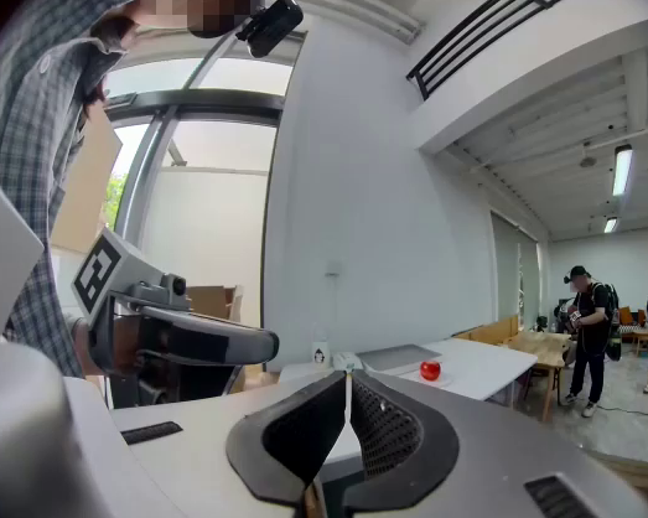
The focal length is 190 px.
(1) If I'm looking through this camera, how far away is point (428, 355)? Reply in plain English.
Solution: Its depth is about 31.6 inches.
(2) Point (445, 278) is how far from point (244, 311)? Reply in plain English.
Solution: Roughly 61.8 inches in a straight line.
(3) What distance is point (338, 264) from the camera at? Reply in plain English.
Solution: It's roughly 42.4 inches from the lens.
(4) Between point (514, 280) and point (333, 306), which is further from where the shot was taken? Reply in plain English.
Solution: I'd go with point (514, 280).
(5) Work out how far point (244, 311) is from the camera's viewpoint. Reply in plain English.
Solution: I'd estimate 46.2 inches.
